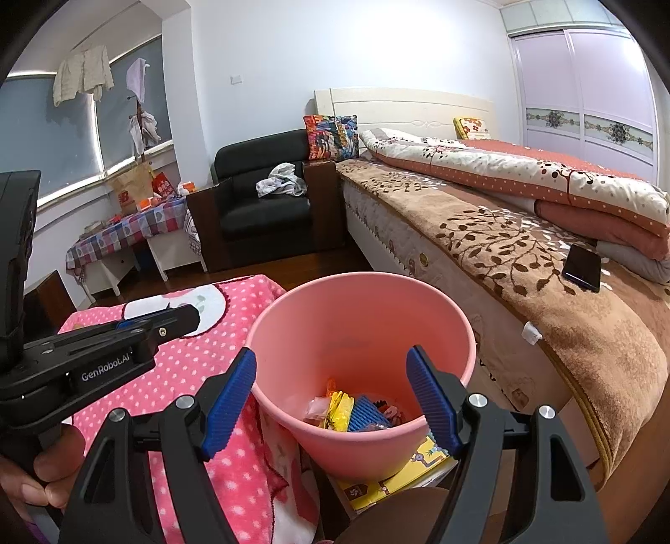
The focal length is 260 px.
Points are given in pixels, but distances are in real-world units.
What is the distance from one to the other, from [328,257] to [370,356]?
1.184 m

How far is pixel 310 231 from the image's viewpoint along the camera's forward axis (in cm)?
150.4

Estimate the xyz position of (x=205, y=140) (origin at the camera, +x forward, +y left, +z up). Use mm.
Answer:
(1650, 1023, 1156)

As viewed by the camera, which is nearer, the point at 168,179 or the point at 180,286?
the point at 180,286

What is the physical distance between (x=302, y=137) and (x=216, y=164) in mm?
697

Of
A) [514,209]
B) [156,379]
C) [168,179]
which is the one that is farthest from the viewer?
[168,179]

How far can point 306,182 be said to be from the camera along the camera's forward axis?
1364mm

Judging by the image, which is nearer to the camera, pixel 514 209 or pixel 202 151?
pixel 514 209

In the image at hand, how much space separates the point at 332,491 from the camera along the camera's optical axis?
0.339m

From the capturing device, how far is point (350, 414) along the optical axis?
0.326 metres

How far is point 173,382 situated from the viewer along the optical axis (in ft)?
0.805

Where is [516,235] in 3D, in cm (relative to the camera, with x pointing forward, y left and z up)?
(39.9, -35.2, 9.5)

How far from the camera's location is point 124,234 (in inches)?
51.31

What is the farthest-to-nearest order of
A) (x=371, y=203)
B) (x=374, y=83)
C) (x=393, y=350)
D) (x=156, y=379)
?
(x=374, y=83)
(x=371, y=203)
(x=393, y=350)
(x=156, y=379)

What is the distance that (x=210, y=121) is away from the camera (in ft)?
5.339

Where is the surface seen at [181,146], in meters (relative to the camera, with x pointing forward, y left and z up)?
(1.597, 1.225, 1.116)

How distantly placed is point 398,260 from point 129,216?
6.286 feet

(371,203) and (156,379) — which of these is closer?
(156,379)

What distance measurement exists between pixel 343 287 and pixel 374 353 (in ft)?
0.374

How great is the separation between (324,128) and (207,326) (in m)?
1.746

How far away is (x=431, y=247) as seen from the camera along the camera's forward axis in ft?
1.892

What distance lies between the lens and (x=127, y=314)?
36.4cm

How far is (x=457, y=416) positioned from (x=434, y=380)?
21 millimetres
